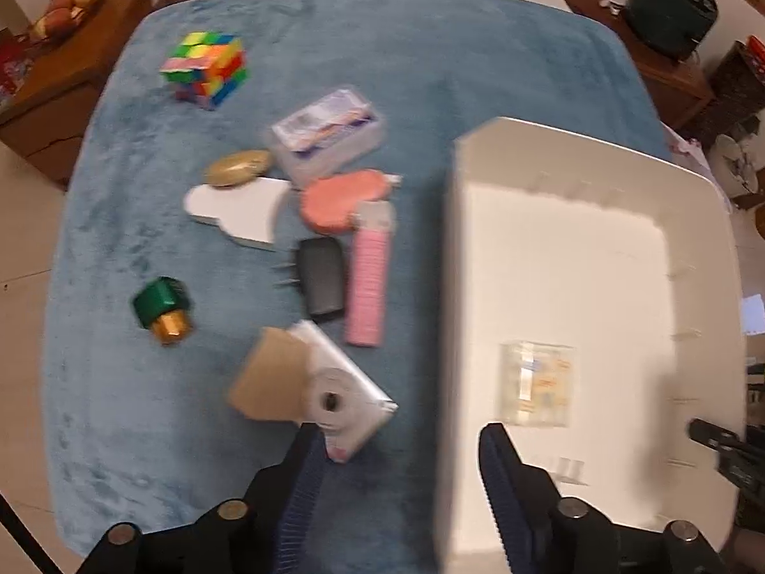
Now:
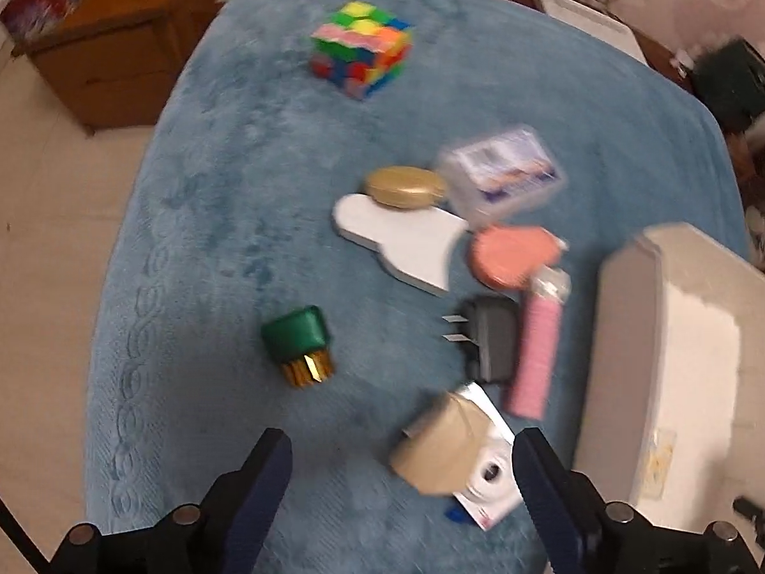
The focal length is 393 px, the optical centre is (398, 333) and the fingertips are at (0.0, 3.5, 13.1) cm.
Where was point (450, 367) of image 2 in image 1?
[292, 310]
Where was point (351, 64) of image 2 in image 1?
[193, 84]
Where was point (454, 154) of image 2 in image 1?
[271, 128]
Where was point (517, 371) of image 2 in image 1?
[348, 302]
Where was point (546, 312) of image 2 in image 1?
[373, 243]
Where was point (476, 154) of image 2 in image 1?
[290, 123]
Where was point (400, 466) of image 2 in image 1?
[231, 397]
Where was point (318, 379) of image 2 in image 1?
[177, 336]
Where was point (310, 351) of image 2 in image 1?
[164, 313]
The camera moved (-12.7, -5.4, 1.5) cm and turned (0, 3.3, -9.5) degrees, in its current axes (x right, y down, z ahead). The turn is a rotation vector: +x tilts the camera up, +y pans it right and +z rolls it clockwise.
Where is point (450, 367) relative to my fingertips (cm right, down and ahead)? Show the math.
Same point in image 1: (292, 310)
Lens distortion: small
Corrected for the turn = (292, 310) rotated by (0, -3.3, 9.5) degrees = (273, 290)
Parallax in x = 273 − 450 = -177 px
Pixels from centre = 273 − 398 = -125 px
Depth = (focal length × move right − pixels from centre × move ahead) ÷ parallax = (393 × (-12.7) − (-125) × 1.5) ÷ (-177) = (-4991.1 − (-187.5)) ÷ (-177) = -4803.6 ÷ (-177) = 27.1 cm
Right of the camera = (x − centre x) × depth ÷ focal length = (450 − 398) × 27.1 ÷ 393 = 3.6 cm
Down from the camera = (y − centre y) × depth ÷ focal length = (367 − 333) × 27.1 ÷ 393 = 2.3 cm
Offset = (right, down, depth) − fingertips = (3.6, 2.3, 27.1) − (0.0, 3.5, 13.1) = (3.6, -1.2, 14.0) cm
Is that point where the fingertips would close? no
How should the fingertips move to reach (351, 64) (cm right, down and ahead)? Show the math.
Same point in image 1: (193, 84)
Lens distortion: too large to triangulate
Depth ≈ 24.7 cm
Right of the camera ≈ -3.6 cm
Down from the camera ≈ -20.5 cm
Offset = (right, down, depth) − fingertips = (-3.6, -20.5, 24.7) − (0.0, 3.5, 13.1) = (-3.6, -24.0, 11.6) cm
Is that point where the fingertips would close? no
